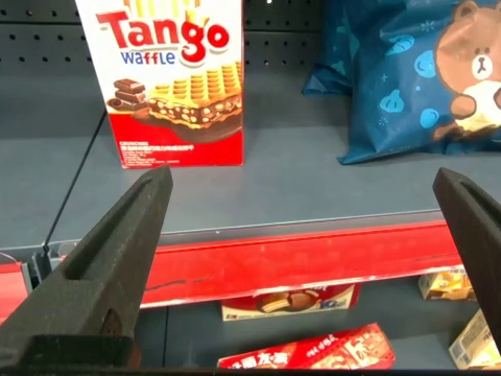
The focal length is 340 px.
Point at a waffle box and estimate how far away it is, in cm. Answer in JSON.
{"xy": [165, 43], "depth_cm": 21.6}
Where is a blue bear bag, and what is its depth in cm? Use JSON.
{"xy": [448, 77], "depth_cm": 25.9}
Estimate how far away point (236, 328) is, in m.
0.590
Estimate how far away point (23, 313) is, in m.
0.064
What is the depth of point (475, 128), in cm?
27.2
